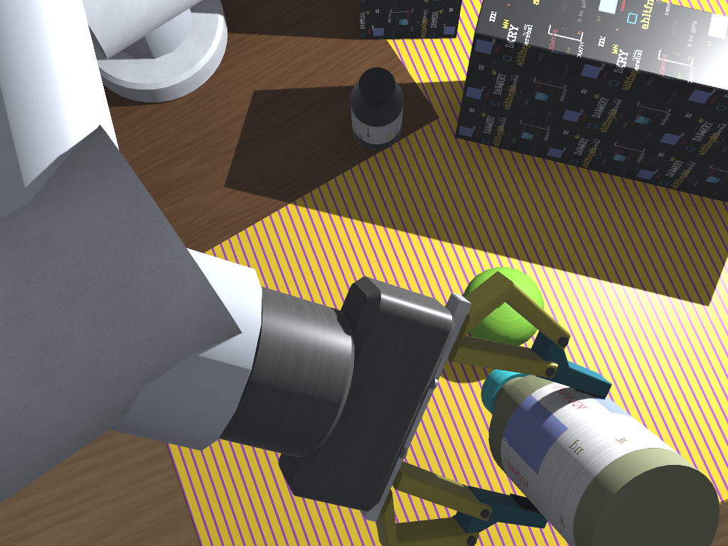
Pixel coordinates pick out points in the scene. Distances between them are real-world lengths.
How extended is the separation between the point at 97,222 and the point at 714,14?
558mm

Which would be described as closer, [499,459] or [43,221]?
[43,221]

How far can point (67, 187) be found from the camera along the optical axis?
0.375m

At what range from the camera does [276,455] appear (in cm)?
88.8

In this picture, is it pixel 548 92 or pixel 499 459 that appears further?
pixel 548 92

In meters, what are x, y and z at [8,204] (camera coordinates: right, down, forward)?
(-0.125, -0.024, 0.375)

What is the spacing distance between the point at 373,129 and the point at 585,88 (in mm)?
191

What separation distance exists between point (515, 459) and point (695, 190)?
513 millimetres

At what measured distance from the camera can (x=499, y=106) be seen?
0.876 metres

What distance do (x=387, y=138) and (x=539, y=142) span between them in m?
0.132

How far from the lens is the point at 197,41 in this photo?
0.948 m

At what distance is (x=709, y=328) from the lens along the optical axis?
0.912m

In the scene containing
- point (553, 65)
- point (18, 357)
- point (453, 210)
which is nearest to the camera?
point (18, 357)

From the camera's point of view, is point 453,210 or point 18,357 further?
point 453,210

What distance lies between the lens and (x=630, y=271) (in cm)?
92.6

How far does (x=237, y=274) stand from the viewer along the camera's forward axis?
1.381 feet

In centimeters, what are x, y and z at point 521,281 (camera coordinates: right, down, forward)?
(12.7, 0.7, 86.5)

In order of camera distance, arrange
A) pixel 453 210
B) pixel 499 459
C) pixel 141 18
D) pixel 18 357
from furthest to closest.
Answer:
pixel 453 210 → pixel 141 18 → pixel 499 459 → pixel 18 357

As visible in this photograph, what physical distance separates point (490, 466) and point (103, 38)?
46.6cm

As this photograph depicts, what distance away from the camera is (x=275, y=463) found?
0.886m

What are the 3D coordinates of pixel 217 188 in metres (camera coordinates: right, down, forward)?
(-0.130, -0.075, 0.949)

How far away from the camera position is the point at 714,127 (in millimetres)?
814

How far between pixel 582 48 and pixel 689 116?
107 mm
